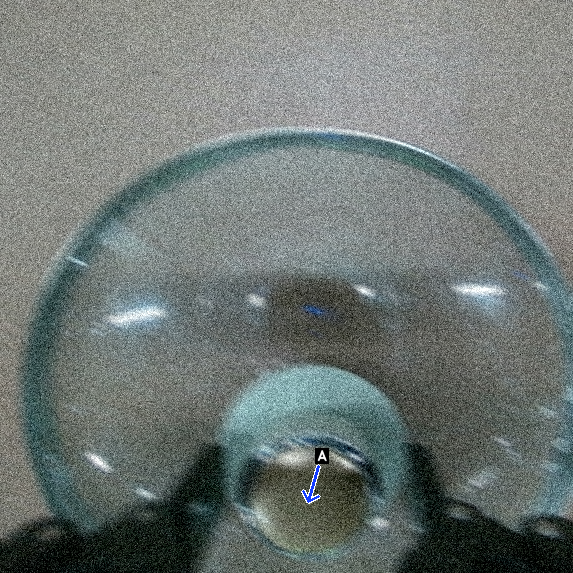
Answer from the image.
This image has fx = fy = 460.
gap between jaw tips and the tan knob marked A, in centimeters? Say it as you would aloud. two centimetres
